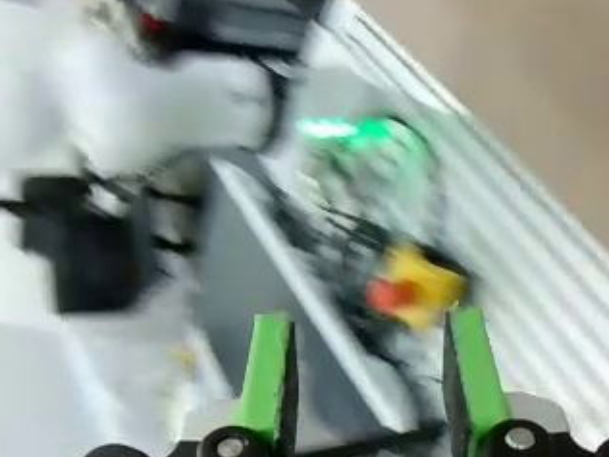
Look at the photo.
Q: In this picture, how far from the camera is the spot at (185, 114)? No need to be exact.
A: 80 cm
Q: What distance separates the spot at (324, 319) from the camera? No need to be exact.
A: 95 cm
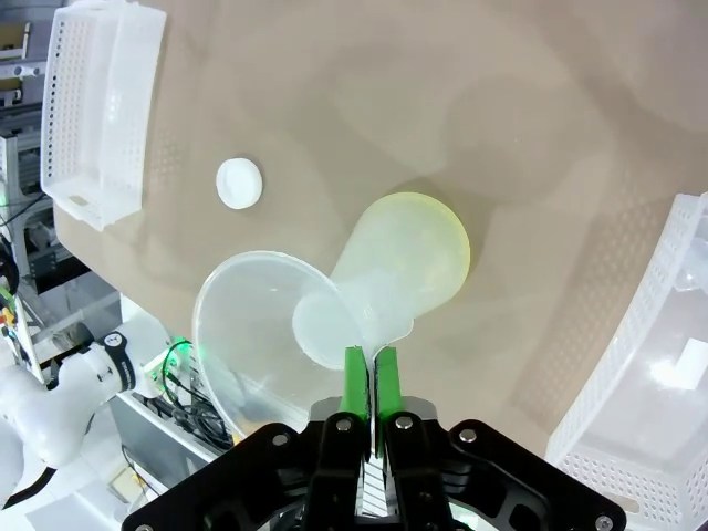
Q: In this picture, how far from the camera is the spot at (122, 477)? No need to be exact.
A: 203 cm
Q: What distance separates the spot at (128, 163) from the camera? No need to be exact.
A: 44 cm
